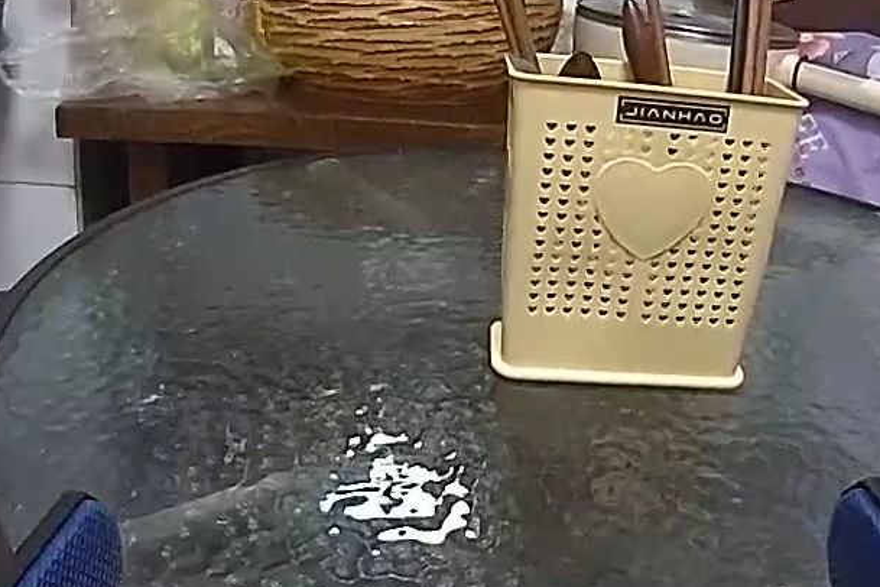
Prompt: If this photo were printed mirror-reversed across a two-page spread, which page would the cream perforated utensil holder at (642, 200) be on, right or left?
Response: left

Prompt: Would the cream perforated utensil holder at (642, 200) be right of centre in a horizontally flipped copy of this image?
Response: no

